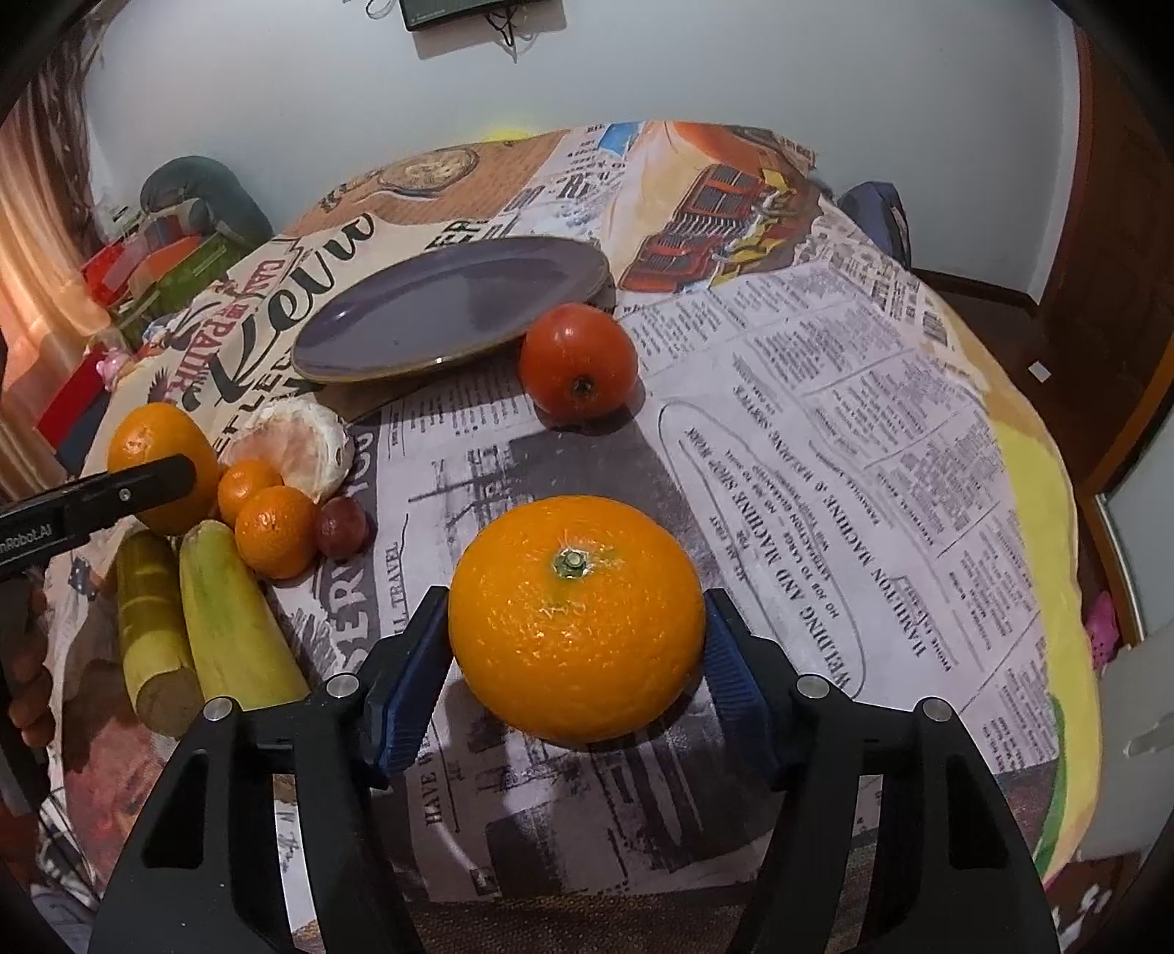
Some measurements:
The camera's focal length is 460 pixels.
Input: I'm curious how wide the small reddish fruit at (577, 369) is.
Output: That'd be about 45 mm.
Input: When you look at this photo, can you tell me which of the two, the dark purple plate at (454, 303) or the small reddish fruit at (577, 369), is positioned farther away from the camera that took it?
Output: The dark purple plate, by depth.
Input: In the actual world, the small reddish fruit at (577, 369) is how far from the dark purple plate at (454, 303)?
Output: ~141 mm
